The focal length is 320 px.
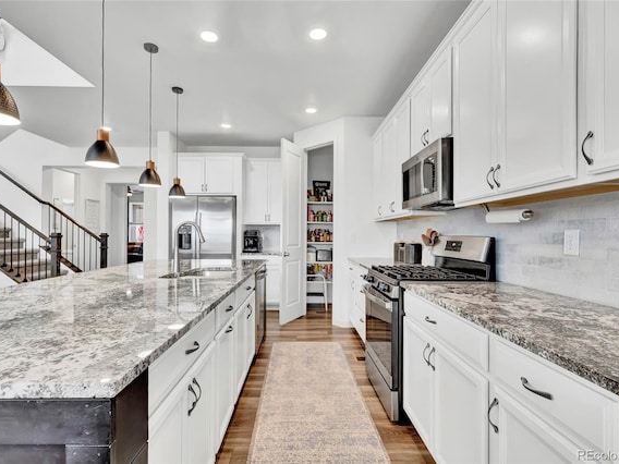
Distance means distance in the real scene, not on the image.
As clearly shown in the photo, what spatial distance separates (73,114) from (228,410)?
14.9 ft

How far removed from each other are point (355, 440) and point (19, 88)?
4905mm

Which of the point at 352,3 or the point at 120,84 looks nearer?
the point at 352,3

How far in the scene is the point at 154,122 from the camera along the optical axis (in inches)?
179

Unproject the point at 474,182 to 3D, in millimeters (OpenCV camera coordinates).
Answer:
(907, -274, 1813)

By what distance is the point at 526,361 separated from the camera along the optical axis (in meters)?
0.95

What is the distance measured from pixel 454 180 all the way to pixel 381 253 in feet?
7.57

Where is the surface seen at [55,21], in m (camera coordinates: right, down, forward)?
(-1.91, -1.58, 2.34)

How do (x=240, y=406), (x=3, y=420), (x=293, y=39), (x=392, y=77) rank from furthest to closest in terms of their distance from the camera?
(x=392, y=77)
(x=293, y=39)
(x=240, y=406)
(x=3, y=420)

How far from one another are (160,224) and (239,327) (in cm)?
350

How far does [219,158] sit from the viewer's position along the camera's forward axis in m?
5.20

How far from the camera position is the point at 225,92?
3.56 meters

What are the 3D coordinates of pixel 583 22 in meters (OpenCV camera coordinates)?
(0.93, -0.71, 1.13)

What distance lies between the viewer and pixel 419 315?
1.75 m

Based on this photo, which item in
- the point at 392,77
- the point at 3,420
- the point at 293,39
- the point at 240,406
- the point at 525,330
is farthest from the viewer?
the point at 392,77

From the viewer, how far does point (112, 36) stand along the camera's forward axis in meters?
2.55

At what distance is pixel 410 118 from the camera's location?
280 cm

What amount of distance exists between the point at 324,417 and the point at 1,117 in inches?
91.1

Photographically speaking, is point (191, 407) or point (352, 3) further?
point (352, 3)

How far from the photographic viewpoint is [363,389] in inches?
97.3

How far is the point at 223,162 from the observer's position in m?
5.20

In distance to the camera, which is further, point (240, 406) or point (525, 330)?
point (240, 406)

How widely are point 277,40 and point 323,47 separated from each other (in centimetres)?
39
